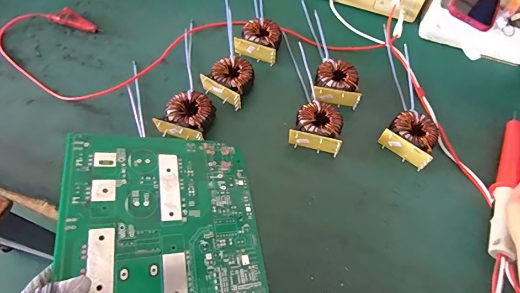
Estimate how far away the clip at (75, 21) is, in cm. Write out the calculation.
Edges: (49, 14), (97, 32)
Actual span ≈ 9.6 cm
Apparent span = √((97 - 49)² + (32 - 14)²) = 51 px
Focal length ≈ 320 px
Distance = focal length × actual span / apparent span = 320 × 9.6 / 51 = 60.2 cm
